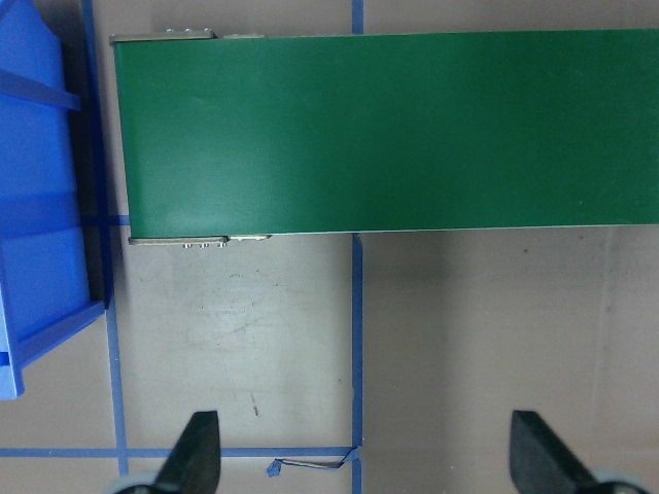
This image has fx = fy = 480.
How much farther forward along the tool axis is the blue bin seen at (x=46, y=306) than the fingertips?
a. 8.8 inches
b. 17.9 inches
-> a. 8.8 inches
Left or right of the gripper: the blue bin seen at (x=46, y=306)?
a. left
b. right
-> a. left
